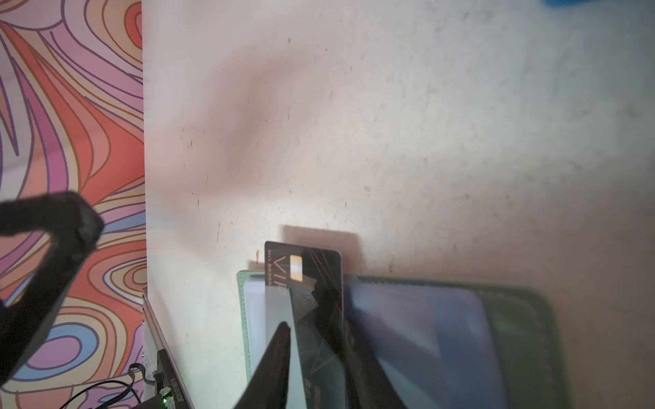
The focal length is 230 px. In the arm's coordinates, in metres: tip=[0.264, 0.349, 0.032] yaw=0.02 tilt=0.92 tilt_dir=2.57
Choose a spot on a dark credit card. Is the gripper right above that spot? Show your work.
Dark credit card: pixel (319, 269)
Where the gripper would land: (323, 328)
Offset right in the image ≈ -0.003 m
Offset up in the image ≈ 0.023 m
Image right, in the arm's axes = (cos(yaw), sin(yaw)) = (cos(0.02), sin(0.02)) = (1.000, 0.020)
Image up, in the arm's axes = (-sin(yaw), cos(yaw)) = (-0.020, 1.000)
Move = offset right × image right + offset up × image up = -0.003 × (1.000, 0.020) + 0.023 × (-0.020, 1.000) = (-0.003, 0.023) m
New position = tip + move = (0.264, 0.349) + (-0.003, 0.023) = (0.261, 0.372) m
Length of the move = √((-0.003)² + 0.023²) = 0.023 m
Lined up (within 0.02 m)? 0.023 ≥ 0.02, so no
